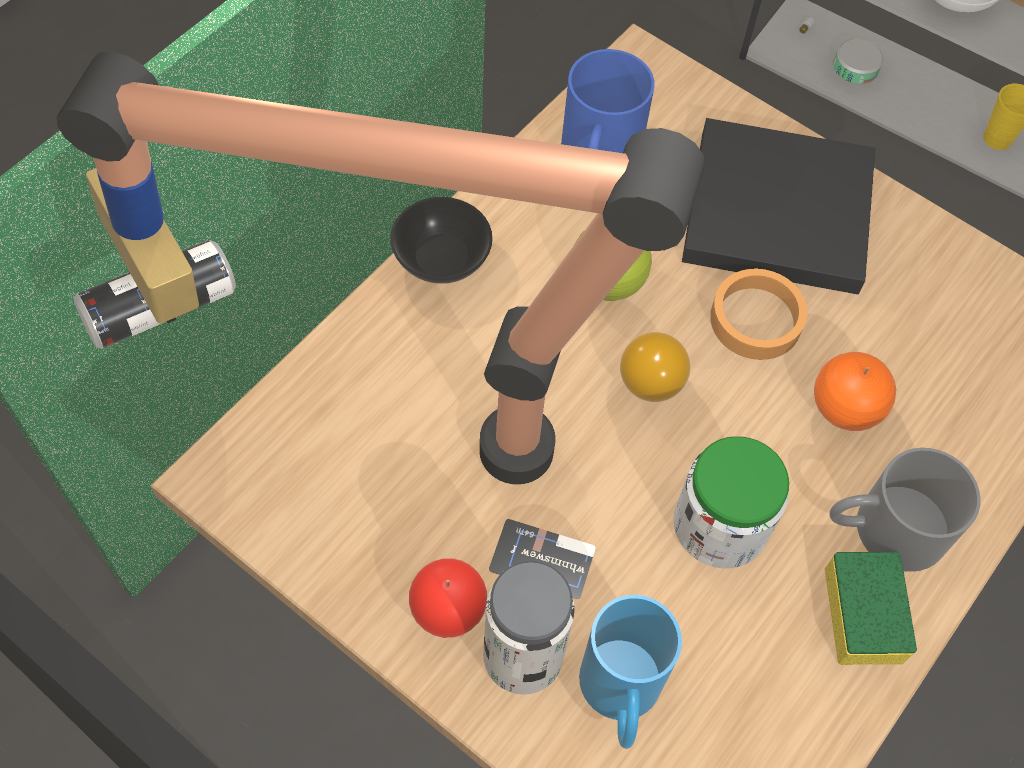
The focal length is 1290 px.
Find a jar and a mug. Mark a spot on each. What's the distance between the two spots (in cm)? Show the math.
Jar: pixel (527, 627), depth ~ 97.9 cm
Mug: pixel (920, 501), depth ~ 120.3 cm
Offset in the image plane ~ 37.7 cm
Depth offset = 120.3 - 97.9 = 22.4 cm
Total distance = sqrt(offset in the image plane**2 + depth offset**2) = sqrt(37.7**2 + 22.4**2) = 43.9 cm
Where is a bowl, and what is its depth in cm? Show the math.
Pixel: (441, 239)
Edges: (397, 217), (484, 261)
Size in pixels = sqrt((484 - 397)**2 + (261 - 217)**2) = 97 px
Physical size ~ 9.9 cm
Depth = focal length * physical size / size in pixels = 1290 * 9.9 / 97 = 131.7 cm
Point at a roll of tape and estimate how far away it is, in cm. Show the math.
Pixel: (771, 286)
Edges: (716, 293), (799, 334)
Size in pixels = sqrt((799 - 716)**2 + (334 - 293)**2) = 93 px
Physical size ~ 9.1 cm
Depth = focal length * physical size / size in pixels = 1290 * 9.1 / 93 = 126.2 cm
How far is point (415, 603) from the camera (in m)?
1.091
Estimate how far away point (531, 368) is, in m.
1.021
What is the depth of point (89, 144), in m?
0.932
